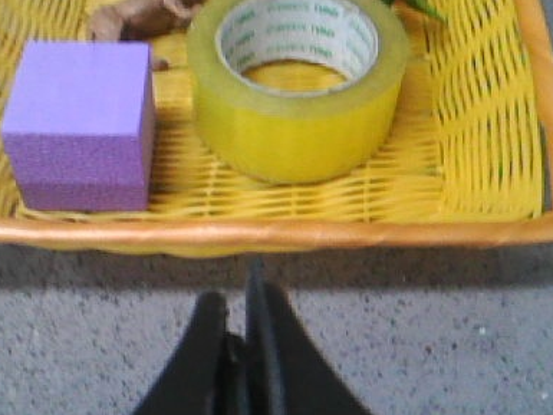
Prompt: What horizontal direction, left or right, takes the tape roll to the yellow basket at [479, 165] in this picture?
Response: right

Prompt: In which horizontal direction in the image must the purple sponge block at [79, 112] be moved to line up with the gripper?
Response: right

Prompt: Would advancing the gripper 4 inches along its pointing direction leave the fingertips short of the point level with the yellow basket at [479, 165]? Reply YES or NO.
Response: YES

